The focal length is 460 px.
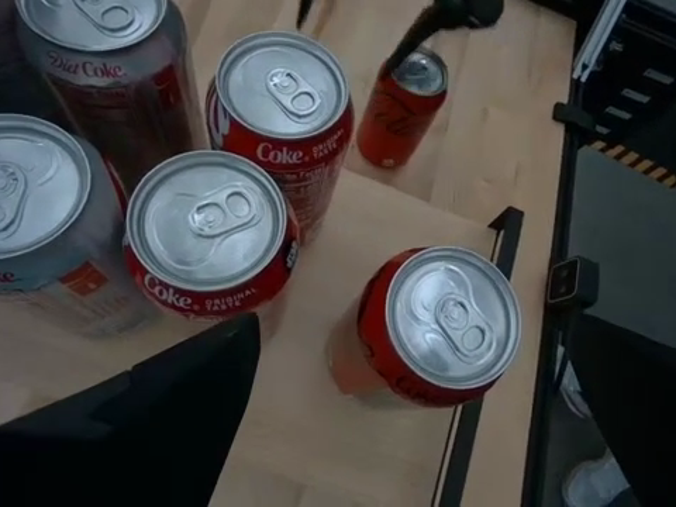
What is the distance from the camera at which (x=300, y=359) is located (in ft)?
0.894

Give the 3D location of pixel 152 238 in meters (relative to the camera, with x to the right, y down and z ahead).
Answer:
(-0.063, -0.005, 0.163)

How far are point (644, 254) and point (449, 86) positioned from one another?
4.331ft

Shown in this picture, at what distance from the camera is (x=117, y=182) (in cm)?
18.1

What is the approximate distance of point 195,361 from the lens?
0.080 metres

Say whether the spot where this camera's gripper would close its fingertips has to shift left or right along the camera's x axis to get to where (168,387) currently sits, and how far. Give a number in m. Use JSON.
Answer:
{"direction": "left", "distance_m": 0.045}

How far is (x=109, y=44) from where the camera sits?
18.5 centimetres

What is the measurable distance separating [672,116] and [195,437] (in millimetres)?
2212

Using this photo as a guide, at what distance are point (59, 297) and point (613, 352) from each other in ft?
0.607

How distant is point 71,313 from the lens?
7.86 inches

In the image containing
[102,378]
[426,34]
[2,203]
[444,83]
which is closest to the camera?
[2,203]

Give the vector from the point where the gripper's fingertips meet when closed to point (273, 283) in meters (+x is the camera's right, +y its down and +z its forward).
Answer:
(-0.043, -0.009, 0.065)

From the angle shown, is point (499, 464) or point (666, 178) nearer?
point (499, 464)

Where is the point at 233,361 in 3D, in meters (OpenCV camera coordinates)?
(-0.021, 0.021, 0.092)

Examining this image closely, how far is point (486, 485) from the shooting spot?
1.310 feet

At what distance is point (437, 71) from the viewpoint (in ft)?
1.317

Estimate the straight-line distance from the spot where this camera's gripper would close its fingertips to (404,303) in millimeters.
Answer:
60

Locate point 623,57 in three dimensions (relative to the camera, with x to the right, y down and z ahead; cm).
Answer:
(42.4, -29.3, 64.1)

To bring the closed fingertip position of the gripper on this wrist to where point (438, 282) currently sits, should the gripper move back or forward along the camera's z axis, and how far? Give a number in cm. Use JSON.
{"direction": "forward", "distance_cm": 6.3}

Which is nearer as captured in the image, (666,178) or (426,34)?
(426,34)

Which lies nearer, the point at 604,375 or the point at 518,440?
the point at 604,375

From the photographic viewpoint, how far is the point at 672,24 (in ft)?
2.042

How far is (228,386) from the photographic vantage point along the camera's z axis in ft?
0.297

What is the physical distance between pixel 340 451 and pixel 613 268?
4.902 feet

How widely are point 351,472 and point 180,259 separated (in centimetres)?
16.4

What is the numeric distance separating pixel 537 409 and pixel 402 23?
0.482 m

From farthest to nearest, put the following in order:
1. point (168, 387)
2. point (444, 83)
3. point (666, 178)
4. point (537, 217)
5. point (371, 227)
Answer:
point (666, 178) > point (537, 217) > point (444, 83) > point (371, 227) > point (168, 387)
